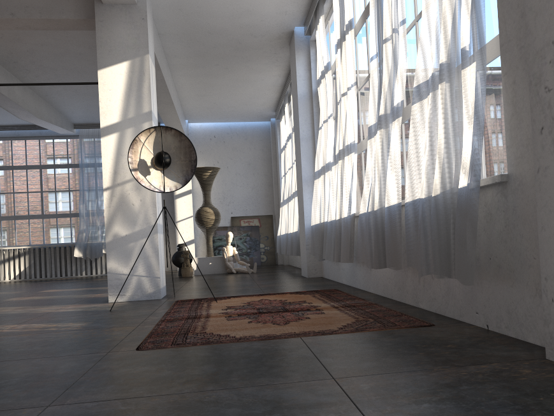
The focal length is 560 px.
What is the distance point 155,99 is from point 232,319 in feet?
12.8

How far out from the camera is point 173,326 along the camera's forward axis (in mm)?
4142

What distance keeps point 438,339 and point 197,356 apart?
1.29 m

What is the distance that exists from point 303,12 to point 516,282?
6582mm

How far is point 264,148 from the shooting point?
15.9 m

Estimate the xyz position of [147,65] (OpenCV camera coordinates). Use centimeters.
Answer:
(-151, -167, 684)

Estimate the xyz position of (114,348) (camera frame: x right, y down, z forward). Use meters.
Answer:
(-0.96, 0.83, 3.39)

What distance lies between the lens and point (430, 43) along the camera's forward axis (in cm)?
385

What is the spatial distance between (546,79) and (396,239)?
7.03 ft

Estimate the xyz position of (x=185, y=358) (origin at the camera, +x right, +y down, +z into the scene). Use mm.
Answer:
(-473, 778, 2938)

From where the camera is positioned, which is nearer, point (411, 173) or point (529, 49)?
point (529, 49)

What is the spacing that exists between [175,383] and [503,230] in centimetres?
184

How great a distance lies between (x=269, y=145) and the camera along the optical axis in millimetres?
15934

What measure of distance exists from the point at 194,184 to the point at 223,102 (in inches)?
117

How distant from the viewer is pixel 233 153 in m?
15.8

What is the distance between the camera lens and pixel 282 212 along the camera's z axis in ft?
44.1

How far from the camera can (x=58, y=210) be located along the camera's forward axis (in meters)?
15.3

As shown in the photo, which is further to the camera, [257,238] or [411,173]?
[257,238]

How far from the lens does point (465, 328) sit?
3.26 meters

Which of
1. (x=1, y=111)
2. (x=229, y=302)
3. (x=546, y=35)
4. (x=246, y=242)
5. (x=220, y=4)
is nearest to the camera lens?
(x=546, y=35)

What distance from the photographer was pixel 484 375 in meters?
2.15

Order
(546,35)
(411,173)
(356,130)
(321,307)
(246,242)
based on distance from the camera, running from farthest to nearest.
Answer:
1. (246,242)
2. (356,130)
3. (321,307)
4. (411,173)
5. (546,35)

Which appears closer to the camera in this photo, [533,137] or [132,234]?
[533,137]
